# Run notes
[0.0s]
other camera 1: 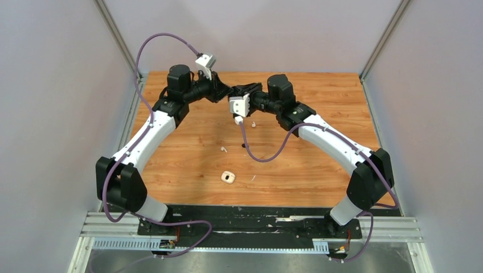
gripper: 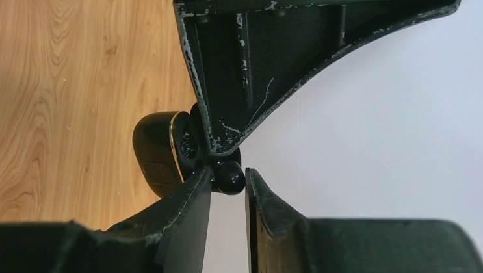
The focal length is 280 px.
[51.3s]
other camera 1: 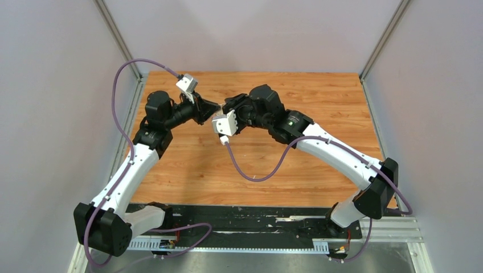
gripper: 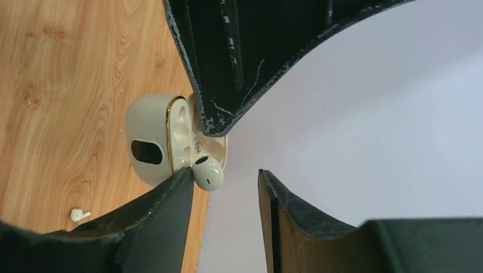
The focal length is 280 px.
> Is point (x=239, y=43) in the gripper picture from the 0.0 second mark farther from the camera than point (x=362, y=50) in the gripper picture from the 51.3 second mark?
no
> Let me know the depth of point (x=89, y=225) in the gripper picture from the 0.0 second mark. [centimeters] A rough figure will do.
39
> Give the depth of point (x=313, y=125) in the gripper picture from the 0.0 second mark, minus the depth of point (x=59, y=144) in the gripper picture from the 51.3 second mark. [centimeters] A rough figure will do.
16
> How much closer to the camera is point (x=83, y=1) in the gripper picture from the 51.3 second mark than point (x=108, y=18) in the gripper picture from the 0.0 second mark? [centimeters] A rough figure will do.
6
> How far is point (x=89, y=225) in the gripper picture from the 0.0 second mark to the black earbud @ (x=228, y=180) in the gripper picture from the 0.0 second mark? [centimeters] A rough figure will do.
34
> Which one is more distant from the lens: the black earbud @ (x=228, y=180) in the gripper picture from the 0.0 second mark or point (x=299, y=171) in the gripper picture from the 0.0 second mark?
point (x=299, y=171) in the gripper picture from the 0.0 second mark
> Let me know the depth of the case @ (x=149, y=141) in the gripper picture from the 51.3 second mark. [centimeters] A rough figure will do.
14
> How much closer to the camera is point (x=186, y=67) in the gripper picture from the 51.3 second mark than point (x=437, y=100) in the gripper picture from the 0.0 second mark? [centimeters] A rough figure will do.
32
